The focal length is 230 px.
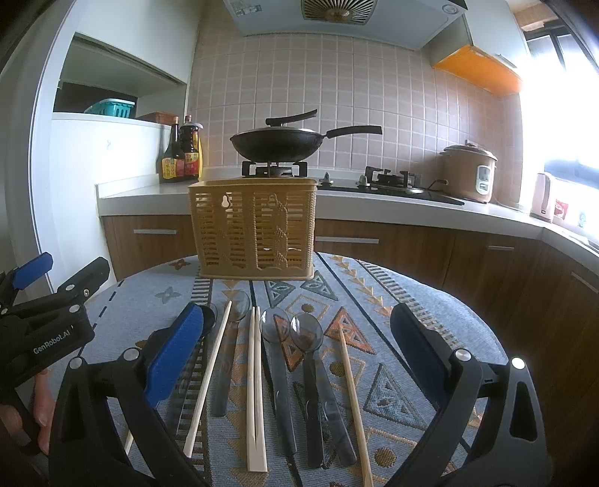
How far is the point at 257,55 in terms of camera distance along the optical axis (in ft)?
2.670

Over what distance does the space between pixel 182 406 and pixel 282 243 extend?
24.4cm

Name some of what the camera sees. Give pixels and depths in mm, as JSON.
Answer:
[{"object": "black wok", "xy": [276, 144], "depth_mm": 617}, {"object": "round table", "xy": [441, 311], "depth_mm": 267}, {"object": "tan slotted basket", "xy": [255, 232], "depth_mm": 317}]

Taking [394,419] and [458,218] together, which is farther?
[458,218]

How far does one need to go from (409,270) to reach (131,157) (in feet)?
3.068

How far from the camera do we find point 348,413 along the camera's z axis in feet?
0.485

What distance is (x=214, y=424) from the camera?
0.131m

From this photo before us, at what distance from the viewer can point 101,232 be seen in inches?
19.56

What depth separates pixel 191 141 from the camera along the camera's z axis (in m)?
0.837

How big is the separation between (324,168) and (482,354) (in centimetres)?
95.4

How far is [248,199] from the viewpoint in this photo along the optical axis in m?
0.299

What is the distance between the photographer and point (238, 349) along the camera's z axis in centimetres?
21.4

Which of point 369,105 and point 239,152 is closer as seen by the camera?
point 239,152

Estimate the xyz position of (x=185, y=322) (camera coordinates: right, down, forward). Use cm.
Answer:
(-4.9, 3.4, 8.7)

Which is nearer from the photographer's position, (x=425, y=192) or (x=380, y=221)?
(x=380, y=221)

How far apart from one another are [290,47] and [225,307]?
44.95 inches

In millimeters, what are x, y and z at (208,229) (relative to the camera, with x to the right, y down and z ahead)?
(-131, -22, 316)

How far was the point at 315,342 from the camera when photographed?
22.9 cm
